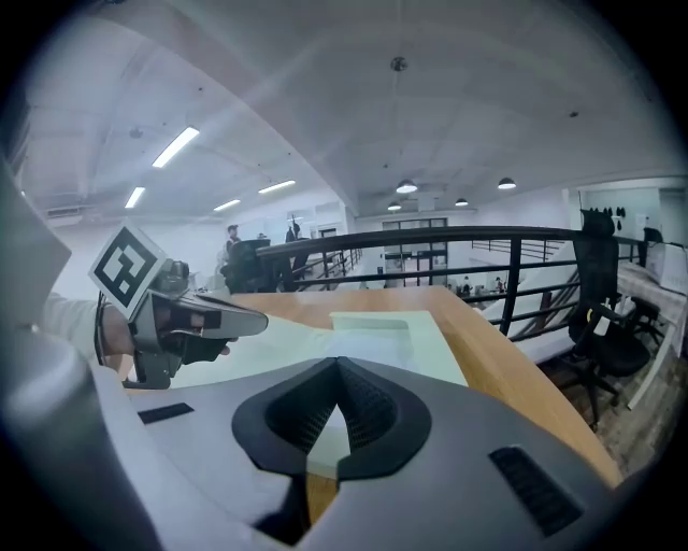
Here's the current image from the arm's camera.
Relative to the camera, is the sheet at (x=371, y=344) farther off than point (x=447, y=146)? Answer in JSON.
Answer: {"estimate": false}
